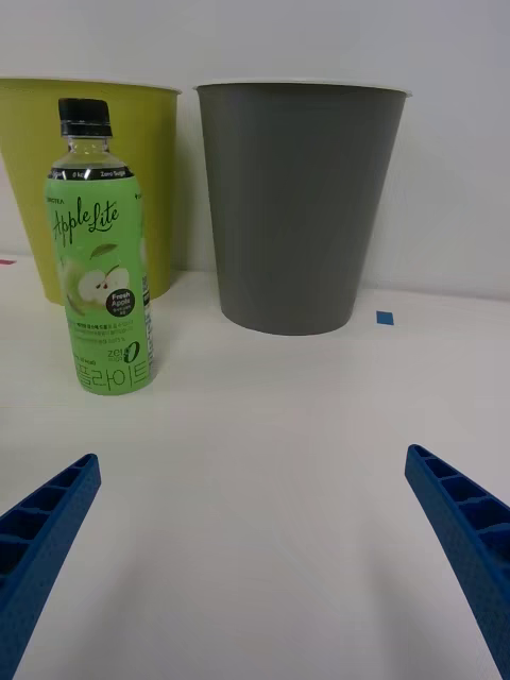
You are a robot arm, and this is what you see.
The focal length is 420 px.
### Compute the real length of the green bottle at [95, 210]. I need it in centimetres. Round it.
20 cm.

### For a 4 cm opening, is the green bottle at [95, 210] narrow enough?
No.

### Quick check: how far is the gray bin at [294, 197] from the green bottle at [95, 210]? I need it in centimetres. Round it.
18 cm.

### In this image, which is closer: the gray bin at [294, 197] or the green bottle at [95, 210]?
The green bottle.

